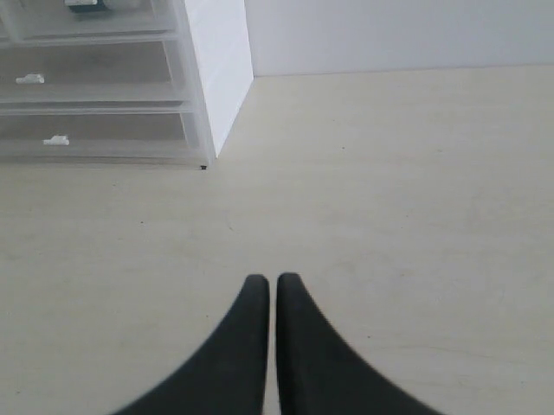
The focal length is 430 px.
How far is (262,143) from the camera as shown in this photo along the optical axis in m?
0.523

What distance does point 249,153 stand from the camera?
508 millimetres

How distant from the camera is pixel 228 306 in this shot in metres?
0.329

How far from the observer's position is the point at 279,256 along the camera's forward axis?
36.6cm

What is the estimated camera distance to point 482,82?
0.603 meters

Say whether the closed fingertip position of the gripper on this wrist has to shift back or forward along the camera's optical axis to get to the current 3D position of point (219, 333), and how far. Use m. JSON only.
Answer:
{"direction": "back", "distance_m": 0.035}

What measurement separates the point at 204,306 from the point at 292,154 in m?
0.225

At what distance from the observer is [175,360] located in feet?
0.970

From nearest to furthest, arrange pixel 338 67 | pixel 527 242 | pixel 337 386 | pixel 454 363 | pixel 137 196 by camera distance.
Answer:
1. pixel 337 386
2. pixel 454 363
3. pixel 527 242
4. pixel 137 196
5. pixel 338 67

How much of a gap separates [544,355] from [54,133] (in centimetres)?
51.6

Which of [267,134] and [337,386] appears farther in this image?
[267,134]

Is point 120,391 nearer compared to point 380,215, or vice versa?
point 120,391

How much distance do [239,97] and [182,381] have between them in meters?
0.558

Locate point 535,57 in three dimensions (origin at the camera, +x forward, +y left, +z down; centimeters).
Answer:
(62.3, -37.6, -19.2)

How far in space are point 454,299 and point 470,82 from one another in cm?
40.0

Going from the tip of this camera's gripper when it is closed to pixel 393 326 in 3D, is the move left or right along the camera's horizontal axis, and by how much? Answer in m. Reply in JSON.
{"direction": "right", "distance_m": 0.083}

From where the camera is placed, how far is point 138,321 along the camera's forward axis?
1.067 feet

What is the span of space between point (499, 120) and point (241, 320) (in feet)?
1.693

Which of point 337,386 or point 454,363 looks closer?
point 337,386

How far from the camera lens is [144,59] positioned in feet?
1.424

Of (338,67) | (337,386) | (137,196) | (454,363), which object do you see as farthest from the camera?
(338,67)

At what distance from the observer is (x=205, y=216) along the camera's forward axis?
419 millimetres

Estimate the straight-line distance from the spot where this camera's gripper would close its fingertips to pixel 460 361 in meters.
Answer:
0.211

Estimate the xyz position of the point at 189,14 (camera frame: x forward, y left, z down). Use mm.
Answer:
(407, 82, -166)

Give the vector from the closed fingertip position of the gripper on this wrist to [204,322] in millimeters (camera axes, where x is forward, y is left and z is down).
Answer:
(199, 52, 67)

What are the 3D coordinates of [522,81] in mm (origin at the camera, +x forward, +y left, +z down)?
(593, -340, -149)

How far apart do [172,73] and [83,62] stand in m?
0.095
